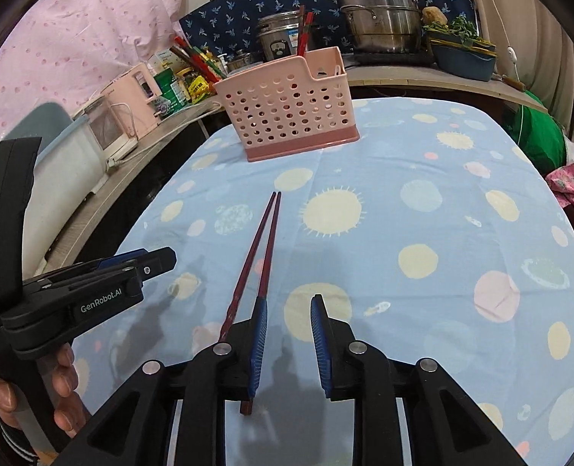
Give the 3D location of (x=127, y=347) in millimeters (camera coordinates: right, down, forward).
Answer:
(-183, 127, 199)

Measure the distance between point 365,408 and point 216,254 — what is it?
0.753 ft

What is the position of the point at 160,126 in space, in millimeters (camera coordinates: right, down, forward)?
(-402, -345, 621)

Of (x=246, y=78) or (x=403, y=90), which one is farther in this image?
(x=403, y=90)

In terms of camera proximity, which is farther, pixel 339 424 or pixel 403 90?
pixel 403 90

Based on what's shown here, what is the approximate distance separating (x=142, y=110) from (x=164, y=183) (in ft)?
0.92

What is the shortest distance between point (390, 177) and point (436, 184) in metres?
0.06

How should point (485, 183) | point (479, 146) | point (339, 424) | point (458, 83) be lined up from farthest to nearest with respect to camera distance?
point (458, 83)
point (479, 146)
point (485, 183)
point (339, 424)

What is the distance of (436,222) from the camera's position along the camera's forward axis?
0.19 metres

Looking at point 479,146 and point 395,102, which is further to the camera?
point 395,102

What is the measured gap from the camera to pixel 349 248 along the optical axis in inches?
8.09

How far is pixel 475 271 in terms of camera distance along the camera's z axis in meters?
0.15

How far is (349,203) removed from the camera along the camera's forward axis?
0.24 metres

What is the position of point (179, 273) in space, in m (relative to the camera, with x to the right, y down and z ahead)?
(-0.125, 0.046, 0.251)

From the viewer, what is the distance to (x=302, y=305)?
0.18 meters

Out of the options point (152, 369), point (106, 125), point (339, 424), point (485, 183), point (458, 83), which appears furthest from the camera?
point (106, 125)

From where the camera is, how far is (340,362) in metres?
0.07

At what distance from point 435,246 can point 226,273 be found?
0.20m

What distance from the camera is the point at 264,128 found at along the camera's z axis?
33.0 cm

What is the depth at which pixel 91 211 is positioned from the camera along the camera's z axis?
0.34m

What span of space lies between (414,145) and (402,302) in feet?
0.77

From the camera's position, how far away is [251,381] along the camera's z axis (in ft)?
0.22

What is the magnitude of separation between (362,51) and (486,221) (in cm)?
75.4
